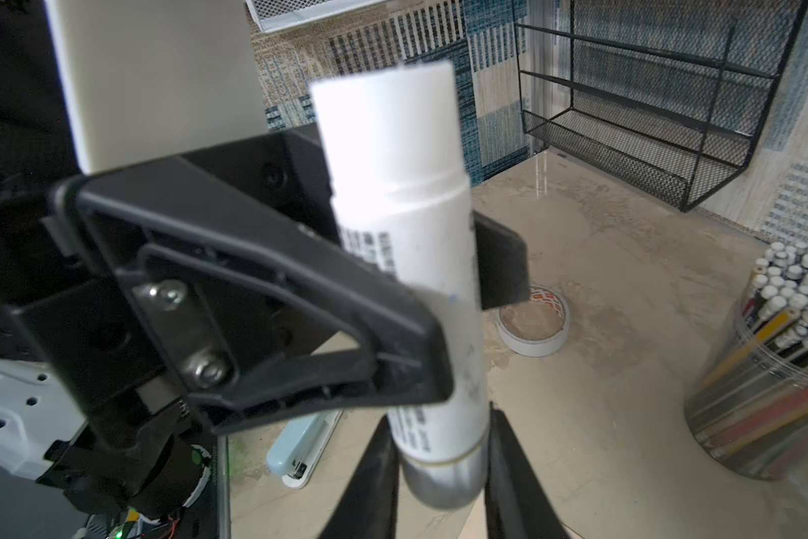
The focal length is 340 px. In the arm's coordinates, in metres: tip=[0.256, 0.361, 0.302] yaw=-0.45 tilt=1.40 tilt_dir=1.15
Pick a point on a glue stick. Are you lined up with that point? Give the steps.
Glue stick: at (409, 214)
Where the gripper would land if lowered vertically: (438, 435)
Gap right in the image ~ 0.008 m (measured in the arm's xy plane; from this camera angle, the point appears left of the landing spot)
Gap up in the image ~ -0.001 m
Image right, in the arm's axes = (cos(yaw), sin(yaw)) = (cos(-0.45), sin(-0.45)) = (0.900, -0.435)
Image up, in the arm's axes = (-sin(yaw), cos(yaw)) = (0.435, 0.900)
Move = gap right * image right + gap up * image up = 0.008 * (0.900, -0.435) + (-0.001) * (0.435, 0.900) = (0.007, -0.004) m
Goal = tip + move = (0.256, 0.361) + (0.007, -0.004) = (0.263, 0.357) m
Length of the move = sqrt(0.007**2 + (-0.004)**2) = 0.008 m
Lined up (within 0.02 m)? 0.008 < 0.02, so yes
